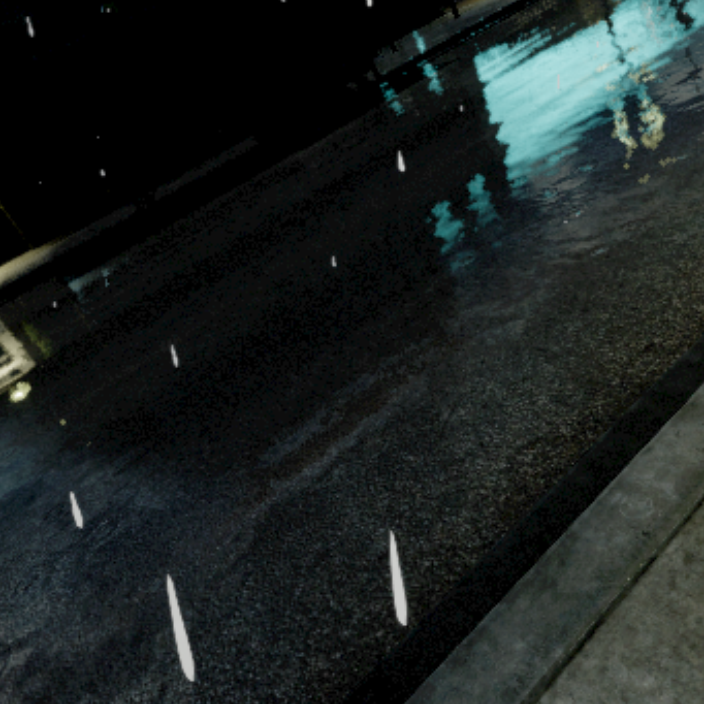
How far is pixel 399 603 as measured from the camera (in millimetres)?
1384

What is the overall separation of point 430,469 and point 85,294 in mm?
9861

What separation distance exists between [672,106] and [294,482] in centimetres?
550

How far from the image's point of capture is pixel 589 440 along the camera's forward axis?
3.16m

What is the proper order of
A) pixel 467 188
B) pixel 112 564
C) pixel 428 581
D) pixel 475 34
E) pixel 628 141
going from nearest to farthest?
pixel 428 581 < pixel 112 564 < pixel 628 141 < pixel 467 188 < pixel 475 34

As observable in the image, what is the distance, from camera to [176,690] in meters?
3.16

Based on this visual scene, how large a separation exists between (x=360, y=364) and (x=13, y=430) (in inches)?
173

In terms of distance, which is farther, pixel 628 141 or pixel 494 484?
pixel 628 141

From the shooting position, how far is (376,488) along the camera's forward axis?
12.0ft

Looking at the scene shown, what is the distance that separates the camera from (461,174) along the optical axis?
7788 mm

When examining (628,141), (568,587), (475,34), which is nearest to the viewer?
(568,587)

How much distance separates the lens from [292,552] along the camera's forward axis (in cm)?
356

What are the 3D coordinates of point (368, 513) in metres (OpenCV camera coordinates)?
(0.10, 0.82, 3.52)

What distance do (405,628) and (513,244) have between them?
351cm

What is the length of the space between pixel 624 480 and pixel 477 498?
87 cm

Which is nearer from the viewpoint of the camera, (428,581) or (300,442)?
(428,581)

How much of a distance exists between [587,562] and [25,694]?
2.98 meters

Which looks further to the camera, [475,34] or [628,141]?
[475,34]

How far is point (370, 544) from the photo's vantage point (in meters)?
3.32

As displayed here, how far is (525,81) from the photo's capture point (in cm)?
1060

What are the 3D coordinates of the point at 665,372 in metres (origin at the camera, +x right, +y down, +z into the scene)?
(1.56, 0.10, 3.18)

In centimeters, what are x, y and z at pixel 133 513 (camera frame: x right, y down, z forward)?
(-145, 106, 468)

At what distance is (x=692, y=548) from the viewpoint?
2.16m
